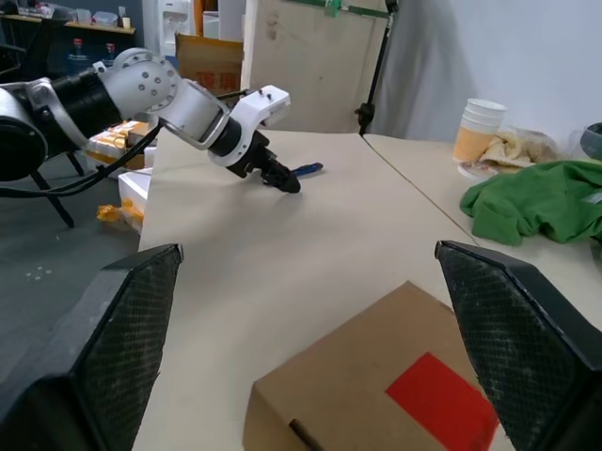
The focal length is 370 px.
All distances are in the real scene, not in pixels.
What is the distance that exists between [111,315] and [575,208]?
58.2 cm

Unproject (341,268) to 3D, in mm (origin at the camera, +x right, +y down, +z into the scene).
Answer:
(47, 48, 379)

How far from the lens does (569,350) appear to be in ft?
0.19

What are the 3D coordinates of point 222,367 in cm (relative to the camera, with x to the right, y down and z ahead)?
(-5.1, 10.3, 26.1)

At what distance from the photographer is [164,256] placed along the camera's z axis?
0.289 ft

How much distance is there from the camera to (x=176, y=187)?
1.552 feet

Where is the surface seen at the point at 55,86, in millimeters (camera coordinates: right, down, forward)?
(-213, -119, 332)

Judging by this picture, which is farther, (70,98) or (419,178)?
(419,178)

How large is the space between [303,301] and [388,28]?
43.25 inches

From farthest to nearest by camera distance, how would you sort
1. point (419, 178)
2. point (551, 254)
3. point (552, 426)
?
point (419, 178) > point (551, 254) > point (552, 426)

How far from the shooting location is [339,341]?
226mm

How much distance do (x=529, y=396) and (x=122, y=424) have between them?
7.3cm

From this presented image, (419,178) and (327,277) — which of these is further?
(419,178)

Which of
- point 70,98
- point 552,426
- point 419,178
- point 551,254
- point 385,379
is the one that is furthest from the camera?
point 419,178

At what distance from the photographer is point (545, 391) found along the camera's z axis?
63 millimetres

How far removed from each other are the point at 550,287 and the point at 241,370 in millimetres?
229

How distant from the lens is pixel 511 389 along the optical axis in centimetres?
7.1

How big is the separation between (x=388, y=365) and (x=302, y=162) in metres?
0.43

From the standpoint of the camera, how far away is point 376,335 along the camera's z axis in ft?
0.77

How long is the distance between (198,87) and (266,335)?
0.27 metres

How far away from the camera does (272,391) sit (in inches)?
7.48

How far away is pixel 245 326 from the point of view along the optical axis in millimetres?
296
